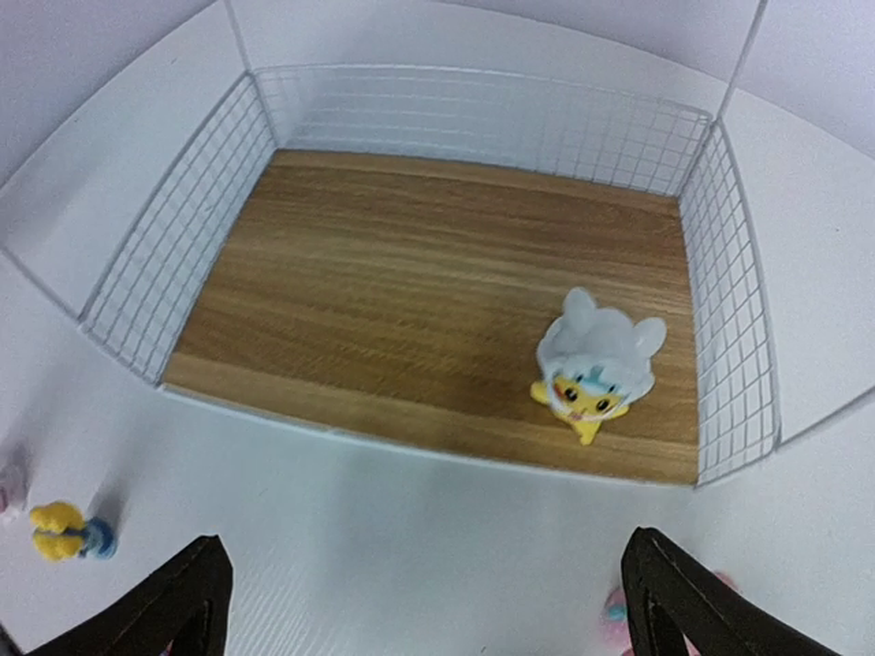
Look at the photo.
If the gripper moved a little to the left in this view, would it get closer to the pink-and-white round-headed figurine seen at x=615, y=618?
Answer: no
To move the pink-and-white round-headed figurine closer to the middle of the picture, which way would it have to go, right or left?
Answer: left
